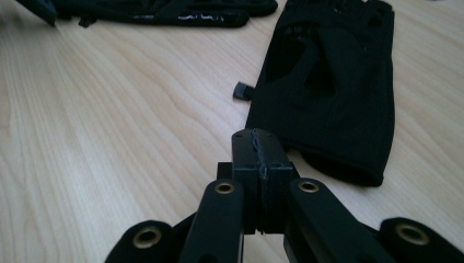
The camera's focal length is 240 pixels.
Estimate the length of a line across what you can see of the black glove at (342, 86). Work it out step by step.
Actual size ≈ 9.5 cm
Edges: (264, 67), (391, 98)
Size in pixels = √((391 - 264)² + (98 - 67)²) = 131 px
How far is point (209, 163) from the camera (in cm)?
15.4
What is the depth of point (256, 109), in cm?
16.3
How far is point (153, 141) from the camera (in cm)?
16.2
